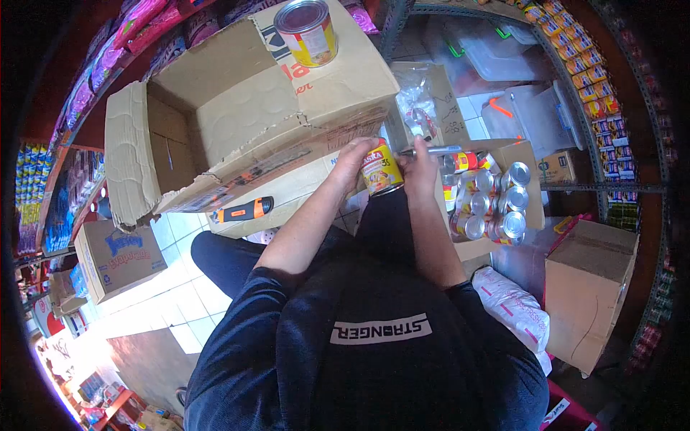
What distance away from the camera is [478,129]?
34.70 inches

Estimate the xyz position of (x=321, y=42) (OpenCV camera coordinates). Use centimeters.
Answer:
(-3.6, -23.7, 22.7)

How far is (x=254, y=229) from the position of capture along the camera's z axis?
51.1cm

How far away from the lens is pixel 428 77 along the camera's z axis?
0.744 m

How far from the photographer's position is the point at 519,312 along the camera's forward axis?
0.552m

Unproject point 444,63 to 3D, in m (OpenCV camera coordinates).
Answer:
(0.436, -0.692, 0.742)

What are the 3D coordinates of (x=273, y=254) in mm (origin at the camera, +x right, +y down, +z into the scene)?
(-107, 53, 300)

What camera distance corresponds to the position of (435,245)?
0.363 m

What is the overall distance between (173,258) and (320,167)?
0.942m

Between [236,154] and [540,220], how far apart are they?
32.87 inches

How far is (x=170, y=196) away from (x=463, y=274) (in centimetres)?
51.1

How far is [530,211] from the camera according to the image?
1.854ft

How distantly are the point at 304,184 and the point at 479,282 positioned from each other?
2.767ft

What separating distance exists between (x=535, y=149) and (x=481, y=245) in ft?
1.686

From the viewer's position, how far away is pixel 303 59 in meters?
0.264

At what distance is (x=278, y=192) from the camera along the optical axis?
0.477m

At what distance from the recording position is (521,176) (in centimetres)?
47.6
